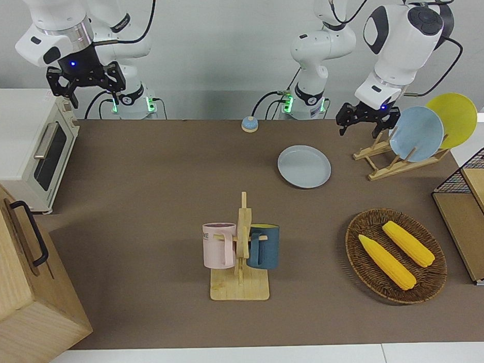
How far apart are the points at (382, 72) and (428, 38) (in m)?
0.10
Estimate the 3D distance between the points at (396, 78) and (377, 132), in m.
0.21
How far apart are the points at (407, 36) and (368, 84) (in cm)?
12.3
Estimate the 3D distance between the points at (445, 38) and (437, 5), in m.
0.07
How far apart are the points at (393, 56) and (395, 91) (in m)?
0.08
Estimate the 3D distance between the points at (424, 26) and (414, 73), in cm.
10.8
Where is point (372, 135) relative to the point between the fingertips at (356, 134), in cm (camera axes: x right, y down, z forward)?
4.2, 0.4, -0.6
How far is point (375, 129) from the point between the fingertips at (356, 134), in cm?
4.9
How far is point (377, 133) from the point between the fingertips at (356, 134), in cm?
5.2
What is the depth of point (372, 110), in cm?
77.0
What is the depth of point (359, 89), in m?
0.71
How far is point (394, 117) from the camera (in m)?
0.81
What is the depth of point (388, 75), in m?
0.68
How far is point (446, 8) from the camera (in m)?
0.68
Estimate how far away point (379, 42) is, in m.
0.68
